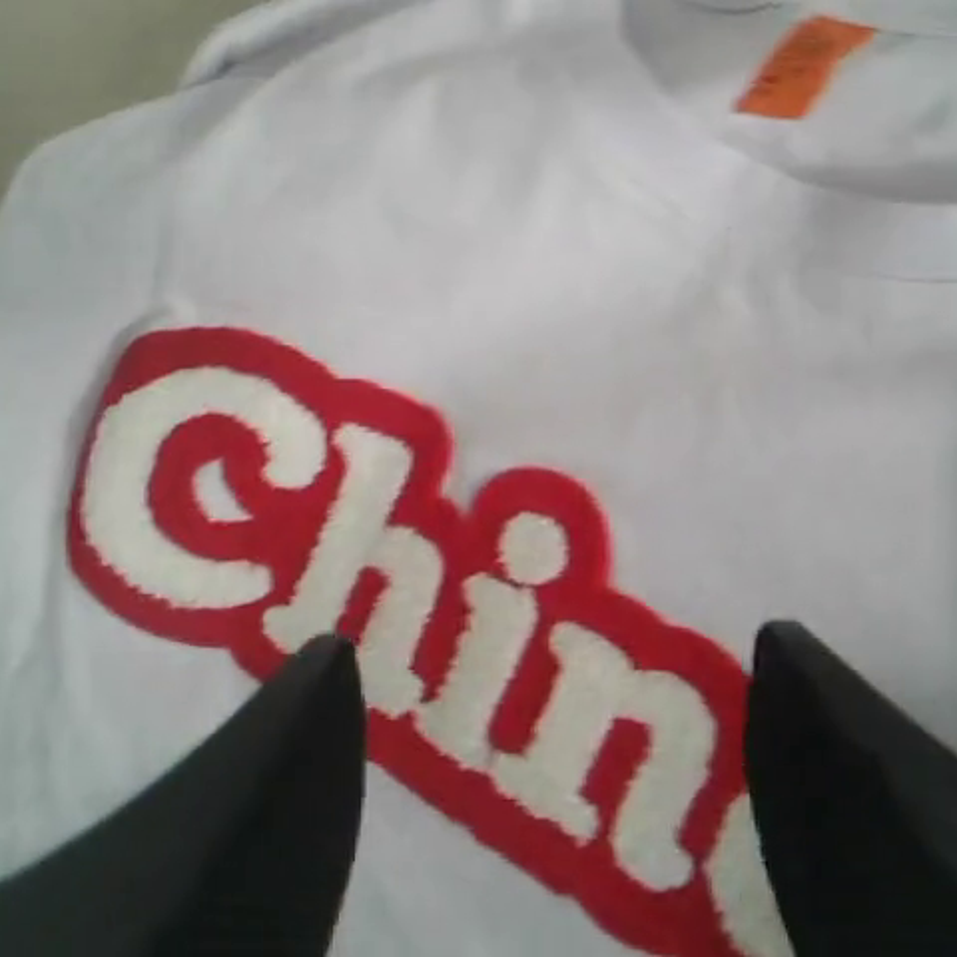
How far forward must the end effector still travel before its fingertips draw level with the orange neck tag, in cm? about 14 centimetres
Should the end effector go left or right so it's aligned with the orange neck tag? right
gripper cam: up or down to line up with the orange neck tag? up
